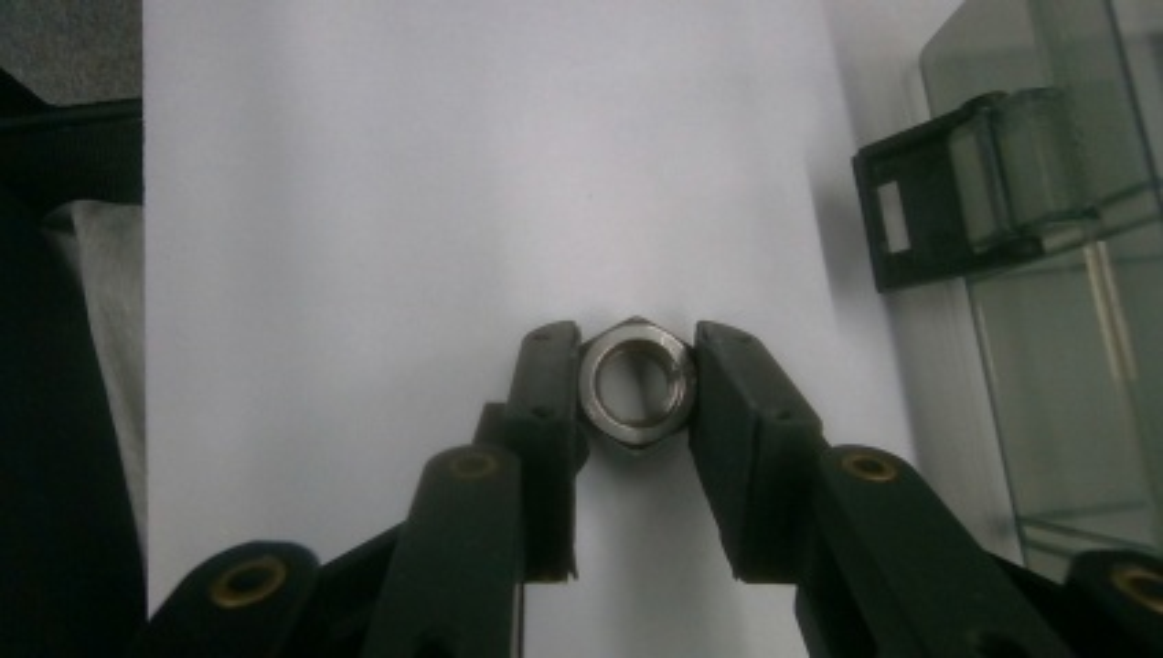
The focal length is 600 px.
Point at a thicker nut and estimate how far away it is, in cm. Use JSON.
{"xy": [634, 335], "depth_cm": 8.8}
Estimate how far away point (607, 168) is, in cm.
12.0
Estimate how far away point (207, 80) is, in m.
0.123
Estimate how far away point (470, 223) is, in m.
0.119
